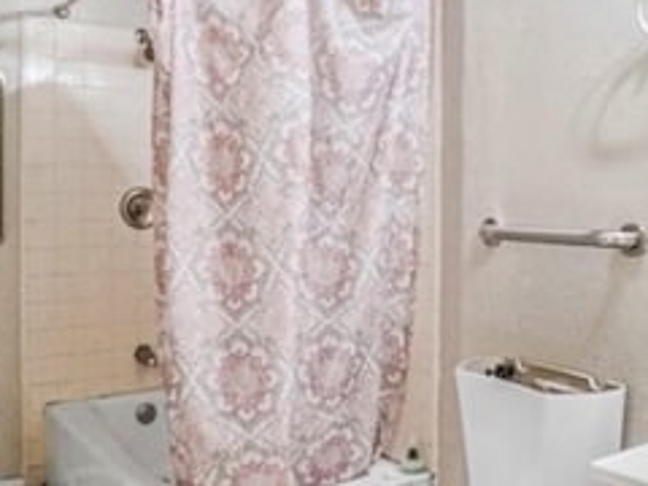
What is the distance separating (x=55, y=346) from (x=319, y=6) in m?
1.93

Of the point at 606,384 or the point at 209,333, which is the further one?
the point at 209,333

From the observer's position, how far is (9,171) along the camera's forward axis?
3419 mm

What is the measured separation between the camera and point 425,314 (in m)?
2.45

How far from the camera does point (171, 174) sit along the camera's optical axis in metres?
2.19

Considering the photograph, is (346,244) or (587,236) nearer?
(587,236)

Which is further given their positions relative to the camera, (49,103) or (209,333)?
(49,103)

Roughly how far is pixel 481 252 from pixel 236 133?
2.37 feet

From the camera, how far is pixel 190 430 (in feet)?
7.53

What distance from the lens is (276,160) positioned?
2.18 m

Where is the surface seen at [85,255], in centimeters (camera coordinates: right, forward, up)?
(-92, 352, -4)

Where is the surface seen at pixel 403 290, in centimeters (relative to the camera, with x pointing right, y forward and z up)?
(24, 241, -13)

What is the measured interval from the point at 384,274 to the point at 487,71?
64cm

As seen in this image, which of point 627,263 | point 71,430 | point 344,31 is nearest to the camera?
point 627,263

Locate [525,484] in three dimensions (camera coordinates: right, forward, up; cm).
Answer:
(44, 177, -52)

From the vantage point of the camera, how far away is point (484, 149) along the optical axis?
2.19 meters

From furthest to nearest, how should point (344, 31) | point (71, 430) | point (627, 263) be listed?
point (71, 430)
point (344, 31)
point (627, 263)

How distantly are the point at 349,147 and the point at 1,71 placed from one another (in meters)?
1.72

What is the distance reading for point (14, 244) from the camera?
3.45 meters

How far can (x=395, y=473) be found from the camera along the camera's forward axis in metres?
2.46

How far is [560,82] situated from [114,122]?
83.9 inches

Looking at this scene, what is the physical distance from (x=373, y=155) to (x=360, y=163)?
5 centimetres

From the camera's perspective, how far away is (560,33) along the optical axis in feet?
6.32
